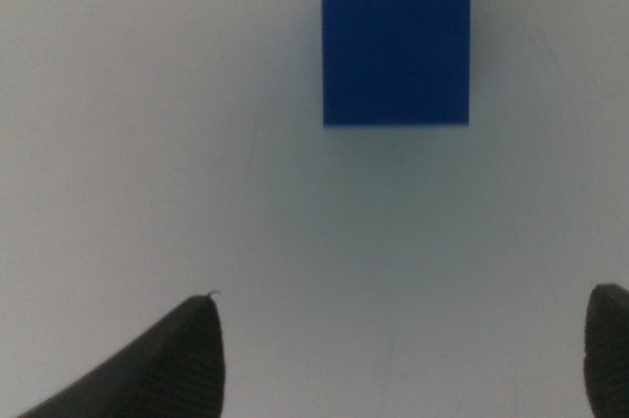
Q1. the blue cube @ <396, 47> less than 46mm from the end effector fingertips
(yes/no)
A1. no

